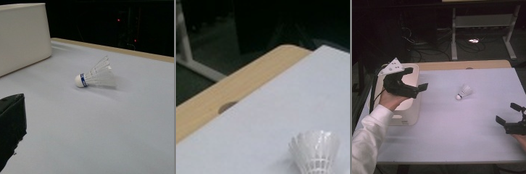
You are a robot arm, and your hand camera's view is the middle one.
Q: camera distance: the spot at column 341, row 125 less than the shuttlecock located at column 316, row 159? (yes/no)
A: no
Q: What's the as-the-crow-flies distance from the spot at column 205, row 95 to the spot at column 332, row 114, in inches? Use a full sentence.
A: The 3D distance between the spot at column 205, row 95 and the spot at column 332, row 114 comes to 9.4 in.
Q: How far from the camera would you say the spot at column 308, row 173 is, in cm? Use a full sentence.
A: Seen from the camera, the spot at column 308, row 173 lies at a depth of 36.3 cm.
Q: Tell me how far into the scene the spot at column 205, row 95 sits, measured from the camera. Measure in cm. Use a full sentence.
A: From where the picture was taken, the spot at column 205, row 95 is about 60.3 cm away.
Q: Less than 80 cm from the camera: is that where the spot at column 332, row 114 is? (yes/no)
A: yes
